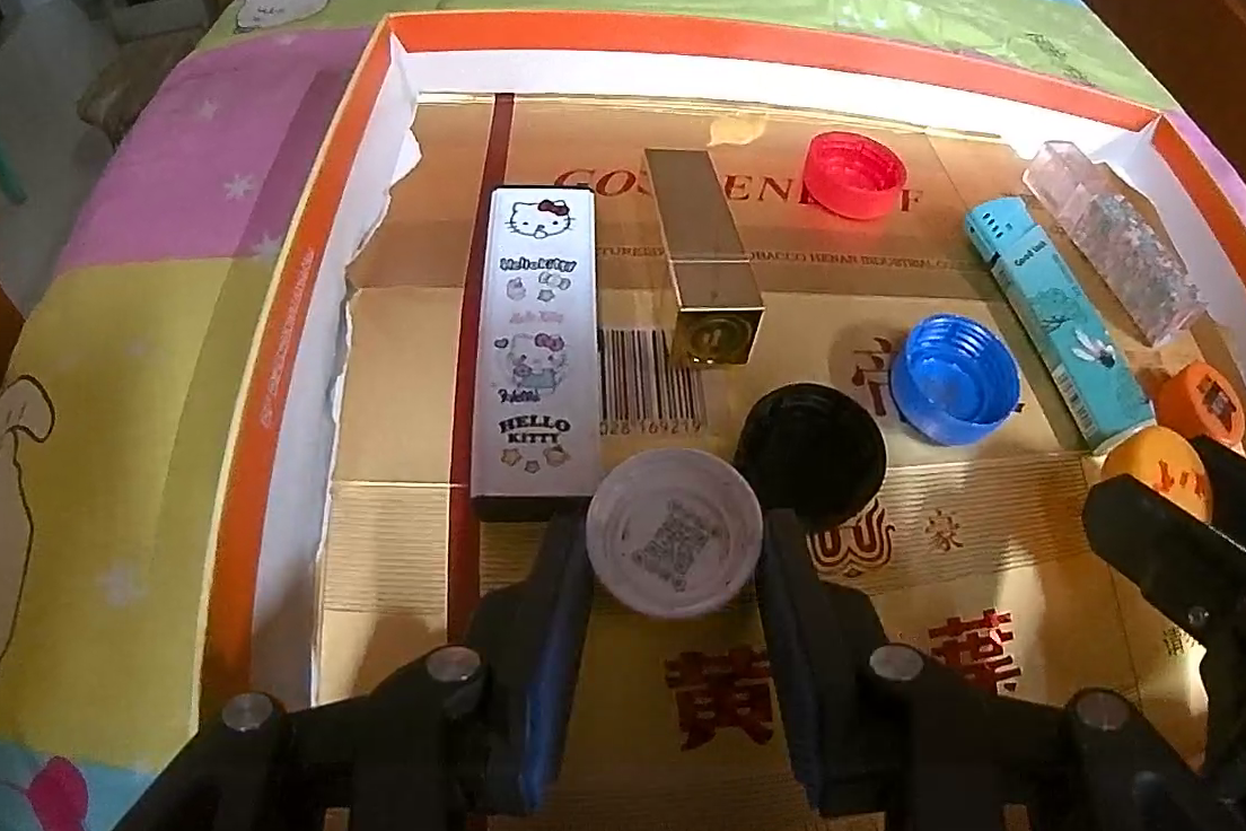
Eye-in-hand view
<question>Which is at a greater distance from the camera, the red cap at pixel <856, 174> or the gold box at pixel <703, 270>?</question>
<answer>The red cap is further away.</answer>
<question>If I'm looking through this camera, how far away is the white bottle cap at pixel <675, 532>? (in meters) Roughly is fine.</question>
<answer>Its depth is about 0.12 meters.</answer>
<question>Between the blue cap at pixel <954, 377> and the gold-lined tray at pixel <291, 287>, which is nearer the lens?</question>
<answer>The gold-lined tray sits closer.</answer>
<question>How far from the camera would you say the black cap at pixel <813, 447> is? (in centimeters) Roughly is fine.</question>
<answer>It's roughly 13 centimeters from the lens.</answer>
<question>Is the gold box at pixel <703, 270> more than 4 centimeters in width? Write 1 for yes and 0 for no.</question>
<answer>0</answer>
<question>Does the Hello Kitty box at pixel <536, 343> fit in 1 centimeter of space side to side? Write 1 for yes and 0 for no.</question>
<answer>0</answer>
